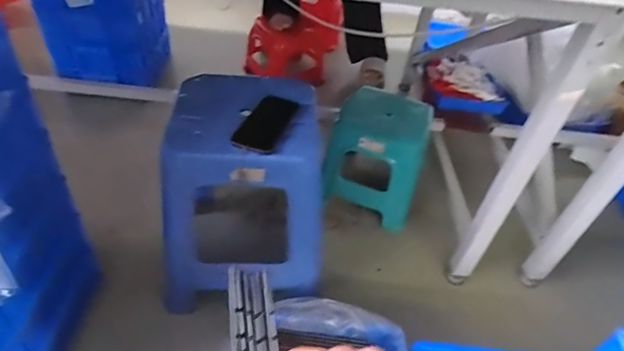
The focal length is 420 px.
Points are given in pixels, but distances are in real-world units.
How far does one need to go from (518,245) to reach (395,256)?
0.319 m

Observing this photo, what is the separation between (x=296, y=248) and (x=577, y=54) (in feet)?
1.933

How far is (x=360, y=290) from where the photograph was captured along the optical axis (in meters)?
1.065

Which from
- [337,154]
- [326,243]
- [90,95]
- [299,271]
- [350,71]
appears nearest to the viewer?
[299,271]

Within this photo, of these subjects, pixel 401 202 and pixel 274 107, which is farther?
pixel 401 202

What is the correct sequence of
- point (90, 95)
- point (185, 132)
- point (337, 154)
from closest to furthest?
1. point (185, 132)
2. point (337, 154)
3. point (90, 95)

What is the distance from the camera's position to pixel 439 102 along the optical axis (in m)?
1.292

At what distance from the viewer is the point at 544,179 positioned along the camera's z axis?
1005mm

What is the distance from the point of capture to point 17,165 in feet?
2.376

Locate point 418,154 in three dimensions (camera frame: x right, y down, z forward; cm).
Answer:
(26.8, -5.3, 105.2)

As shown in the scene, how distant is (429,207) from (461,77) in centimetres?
47.0

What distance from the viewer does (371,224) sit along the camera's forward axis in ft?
3.798

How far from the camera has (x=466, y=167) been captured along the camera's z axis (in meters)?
1.369

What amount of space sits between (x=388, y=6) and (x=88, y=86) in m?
1.007

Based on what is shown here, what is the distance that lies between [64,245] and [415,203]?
2.699 feet

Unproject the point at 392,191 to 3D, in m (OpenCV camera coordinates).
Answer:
(0.209, 0.043, 1.089)

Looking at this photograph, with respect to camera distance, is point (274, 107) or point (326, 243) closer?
point (274, 107)

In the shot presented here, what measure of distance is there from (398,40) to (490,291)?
2.887ft

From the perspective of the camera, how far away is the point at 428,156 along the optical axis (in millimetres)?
1062

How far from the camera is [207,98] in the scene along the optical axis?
0.786 meters

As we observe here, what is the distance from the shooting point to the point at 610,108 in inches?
57.47

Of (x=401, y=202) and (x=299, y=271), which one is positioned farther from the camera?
(x=401, y=202)

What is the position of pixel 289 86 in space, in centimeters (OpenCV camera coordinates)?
(-4.7, -18.0, 85.1)
